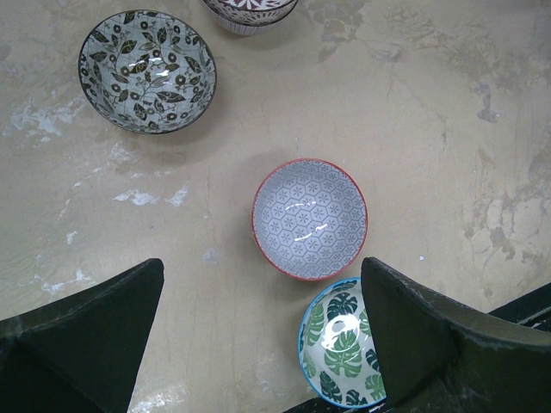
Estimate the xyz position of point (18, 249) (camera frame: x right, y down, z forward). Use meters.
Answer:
(-0.242, 0.037, 0.306)

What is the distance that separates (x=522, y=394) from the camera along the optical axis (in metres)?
0.053

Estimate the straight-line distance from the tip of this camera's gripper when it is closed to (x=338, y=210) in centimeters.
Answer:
21.3

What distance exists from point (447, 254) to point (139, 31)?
0.425m

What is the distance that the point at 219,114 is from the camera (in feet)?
1.205

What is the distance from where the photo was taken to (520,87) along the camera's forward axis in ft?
1.575

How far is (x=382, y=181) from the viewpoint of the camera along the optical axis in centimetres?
40.7

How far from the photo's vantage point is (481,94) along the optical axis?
46.1 centimetres

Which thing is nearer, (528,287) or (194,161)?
(194,161)

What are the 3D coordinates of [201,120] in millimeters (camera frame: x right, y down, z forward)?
(-84, -97, 361)

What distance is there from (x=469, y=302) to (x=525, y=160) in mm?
221

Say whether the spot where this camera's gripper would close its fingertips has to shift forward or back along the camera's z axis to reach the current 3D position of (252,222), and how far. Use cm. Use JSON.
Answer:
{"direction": "forward", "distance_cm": 15.5}

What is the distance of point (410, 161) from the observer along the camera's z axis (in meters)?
0.420

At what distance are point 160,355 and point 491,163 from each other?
0.472 metres

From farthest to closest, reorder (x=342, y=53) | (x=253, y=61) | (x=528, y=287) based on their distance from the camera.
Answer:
(x=528, y=287) > (x=342, y=53) > (x=253, y=61)

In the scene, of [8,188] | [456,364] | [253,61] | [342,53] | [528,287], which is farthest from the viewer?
[528,287]

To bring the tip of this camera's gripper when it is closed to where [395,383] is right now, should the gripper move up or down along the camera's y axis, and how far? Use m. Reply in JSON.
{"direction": "down", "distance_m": 0.030}

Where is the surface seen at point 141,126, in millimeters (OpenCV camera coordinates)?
(-134, -81, 323)

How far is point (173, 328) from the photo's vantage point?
13.06 inches

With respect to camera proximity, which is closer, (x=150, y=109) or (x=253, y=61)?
(x=150, y=109)

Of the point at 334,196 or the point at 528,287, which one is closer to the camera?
the point at 334,196

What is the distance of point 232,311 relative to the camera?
1.139 ft

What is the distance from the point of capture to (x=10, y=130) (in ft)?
1.036

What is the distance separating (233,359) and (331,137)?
10.56 inches

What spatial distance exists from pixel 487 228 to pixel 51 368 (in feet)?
1.600

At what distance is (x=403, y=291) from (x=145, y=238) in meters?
0.291

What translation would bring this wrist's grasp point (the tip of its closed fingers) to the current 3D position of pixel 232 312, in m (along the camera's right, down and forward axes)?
(-0.041, 0.082, 0.199)
